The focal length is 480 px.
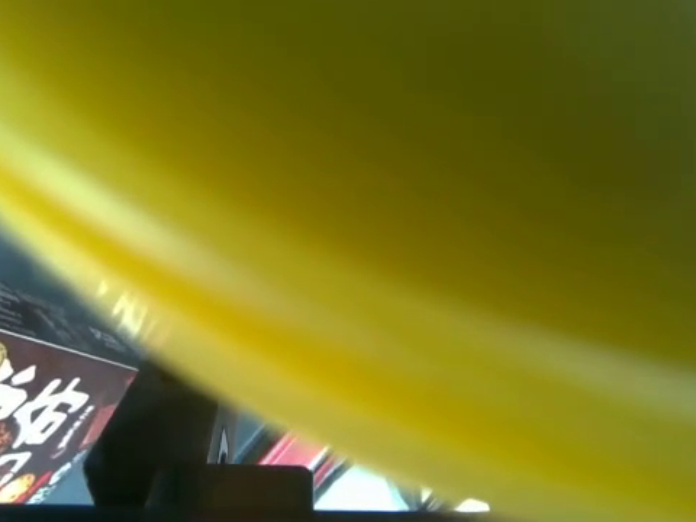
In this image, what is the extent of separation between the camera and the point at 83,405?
0.190 metres

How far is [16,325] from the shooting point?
0.142 metres

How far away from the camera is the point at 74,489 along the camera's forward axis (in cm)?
23.0

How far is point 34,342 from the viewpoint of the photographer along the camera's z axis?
142mm

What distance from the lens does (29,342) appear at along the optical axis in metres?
0.140

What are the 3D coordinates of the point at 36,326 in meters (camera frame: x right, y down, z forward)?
(-0.109, 0.023, 0.155)

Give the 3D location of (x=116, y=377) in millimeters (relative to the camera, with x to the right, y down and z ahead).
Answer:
(-104, 52, 202)

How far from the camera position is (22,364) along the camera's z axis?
0.467 feet

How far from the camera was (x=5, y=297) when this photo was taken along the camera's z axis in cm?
15.4

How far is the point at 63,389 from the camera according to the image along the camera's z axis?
170 millimetres

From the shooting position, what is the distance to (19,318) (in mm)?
148
